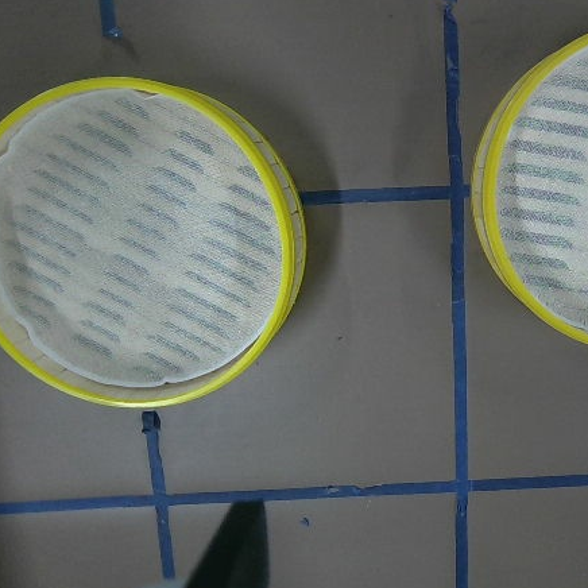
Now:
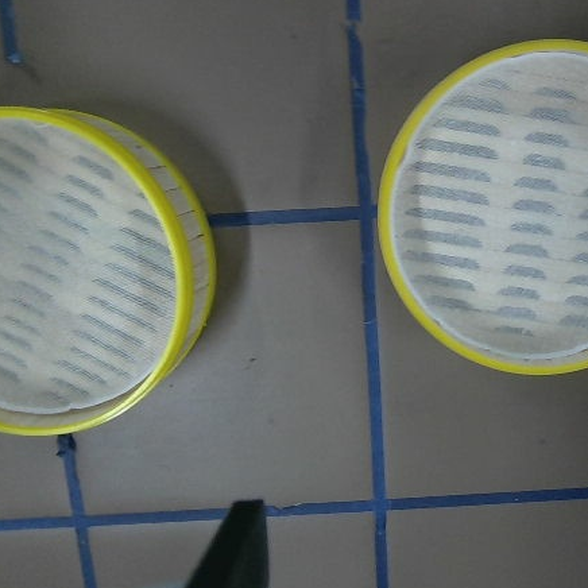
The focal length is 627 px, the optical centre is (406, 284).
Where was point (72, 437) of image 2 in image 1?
[157, 415]
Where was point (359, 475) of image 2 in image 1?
[441, 456]
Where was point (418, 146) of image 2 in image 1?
[517, 124]
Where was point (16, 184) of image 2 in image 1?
[116, 157]
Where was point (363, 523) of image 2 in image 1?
[444, 505]
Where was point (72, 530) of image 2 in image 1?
[152, 509]
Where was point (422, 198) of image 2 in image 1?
[519, 177]
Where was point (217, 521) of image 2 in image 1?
[298, 501]
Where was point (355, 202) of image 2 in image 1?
[446, 182]
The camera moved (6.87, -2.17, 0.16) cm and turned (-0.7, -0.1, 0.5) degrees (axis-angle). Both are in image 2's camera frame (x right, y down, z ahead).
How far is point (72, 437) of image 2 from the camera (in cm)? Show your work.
In image 1: (157, 415)
Lens distortion: small
With the camera's turn undone = (157, 415) rotated by (0.7, 0.1, -0.5) degrees = (160, 409)
Shift in x = 160 − 72 = 88 px
Pixels from centre = 160 − 406 = -246 px
Depth = (focal length × move right − pixels from centre × move ahead) ÷ shift = (627 × 6.87 − (-246) × 0.16) ÷ 88 = (4307.49 − (-39.36)) ÷ 88 = 4346.85 ÷ 88 = 49.4 cm
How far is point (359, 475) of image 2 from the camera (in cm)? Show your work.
In image 1: (441, 456)
Lens distortion: small
With the camera's turn undone = (441, 456) rotated by (0.7, 0.1, -0.5) degrees = (443, 447)
Shift in x = 443 − 359 = 84 px
Pixels from centre = 443 − 406 = 37 px
Depth = (focal length × move right − pixels from centre × move ahead) ÷ shift = (627 × 6.87 − 37 × 0.16) ÷ 84 = (4307.49 − 5.92) ÷ 84 = 4301.57 ÷ 84 = 51.2 cm
